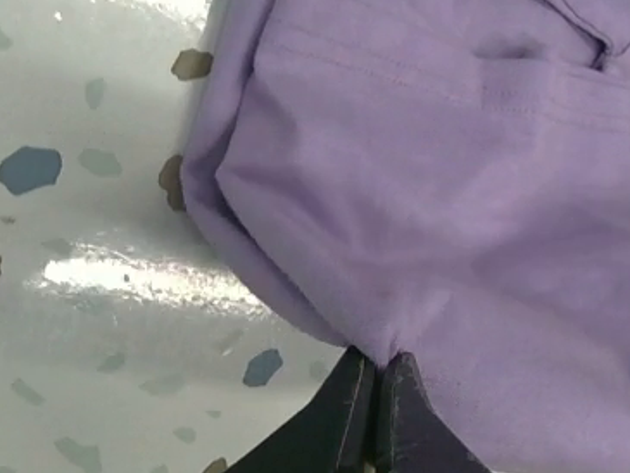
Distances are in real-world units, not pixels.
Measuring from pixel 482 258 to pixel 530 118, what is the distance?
2.32 inches

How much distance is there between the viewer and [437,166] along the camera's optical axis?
244 mm

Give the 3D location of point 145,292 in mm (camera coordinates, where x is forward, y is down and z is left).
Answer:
(214, 17, 51)

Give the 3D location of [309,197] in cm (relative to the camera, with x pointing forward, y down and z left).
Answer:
(21.7, -1.2, 0.1)

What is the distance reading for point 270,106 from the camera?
0.21m

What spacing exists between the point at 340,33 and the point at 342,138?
0.107ft

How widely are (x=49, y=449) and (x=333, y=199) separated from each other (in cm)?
11.4

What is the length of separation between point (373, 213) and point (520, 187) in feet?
0.24

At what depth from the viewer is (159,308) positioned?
0.715 feet

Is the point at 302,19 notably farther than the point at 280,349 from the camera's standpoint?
No

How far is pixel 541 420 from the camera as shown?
0.18 meters

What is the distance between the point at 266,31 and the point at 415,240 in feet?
0.29

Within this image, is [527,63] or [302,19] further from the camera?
[527,63]

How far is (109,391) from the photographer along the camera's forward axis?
21.7 cm

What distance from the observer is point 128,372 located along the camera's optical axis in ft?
0.71

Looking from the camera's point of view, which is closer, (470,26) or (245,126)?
(245,126)

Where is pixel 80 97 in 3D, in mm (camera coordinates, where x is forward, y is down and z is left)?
(192, -37, 62)

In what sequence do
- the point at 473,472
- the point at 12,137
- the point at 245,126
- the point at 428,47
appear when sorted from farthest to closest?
1. the point at 428,47
2. the point at 245,126
3. the point at 12,137
4. the point at 473,472

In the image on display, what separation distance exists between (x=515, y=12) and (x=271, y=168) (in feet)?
0.39

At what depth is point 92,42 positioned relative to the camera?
0.622ft

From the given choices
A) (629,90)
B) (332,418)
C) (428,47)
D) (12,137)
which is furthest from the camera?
(629,90)

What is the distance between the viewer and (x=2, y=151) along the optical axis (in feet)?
0.61

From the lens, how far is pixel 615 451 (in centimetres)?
19.7
